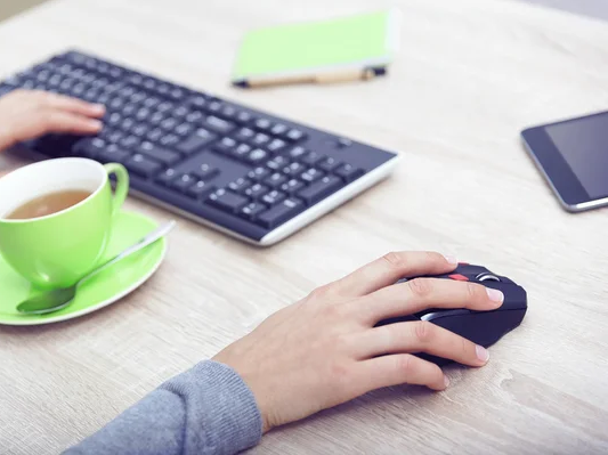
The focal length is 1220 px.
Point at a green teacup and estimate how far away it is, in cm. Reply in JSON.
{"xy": [59, 229], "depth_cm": 83.9}
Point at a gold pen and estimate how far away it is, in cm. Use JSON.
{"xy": [314, 79], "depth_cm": 110.1}
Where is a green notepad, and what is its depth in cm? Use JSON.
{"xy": [318, 50], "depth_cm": 111.9}
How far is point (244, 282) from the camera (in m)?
0.87
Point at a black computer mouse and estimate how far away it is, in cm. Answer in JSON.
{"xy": [472, 318], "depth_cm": 77.9}
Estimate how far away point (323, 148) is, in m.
0.96
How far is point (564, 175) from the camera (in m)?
0.91
